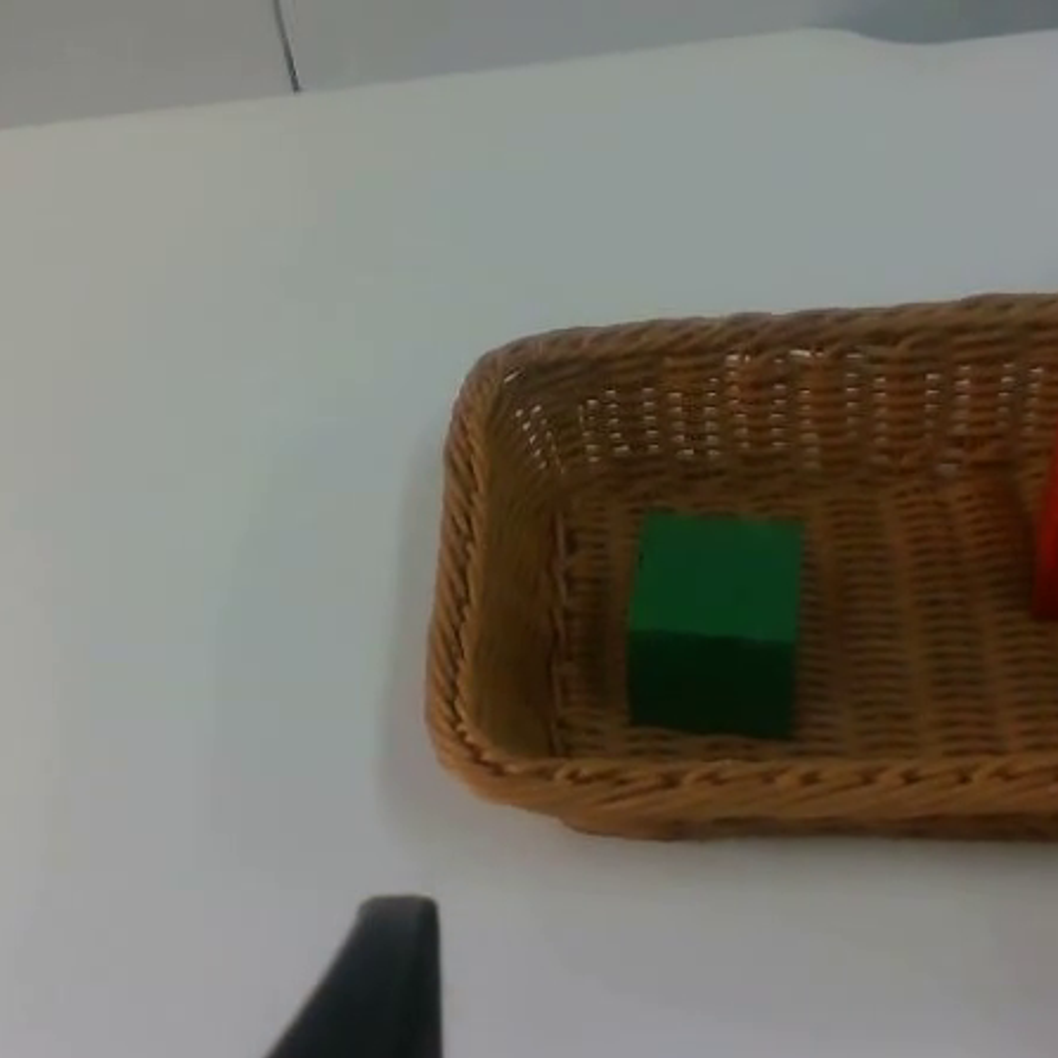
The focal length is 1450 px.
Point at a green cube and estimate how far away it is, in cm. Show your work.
Position in the image: (713, 616)
Opposite edges: (708, 732), (718, 517)
Apparent size = √((718 − 708)² + (732 − 517)²) = 215 px
True size ≈ 6.7 cm
Depth = focal length × true size ÷ apparent size = 1450 × 6.7 ÷ 215 = 45.2 cm
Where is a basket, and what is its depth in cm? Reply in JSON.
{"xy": [891, 427], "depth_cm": 50.9}
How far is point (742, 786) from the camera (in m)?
0.38
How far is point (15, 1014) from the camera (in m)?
0.43
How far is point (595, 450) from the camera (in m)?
0.52
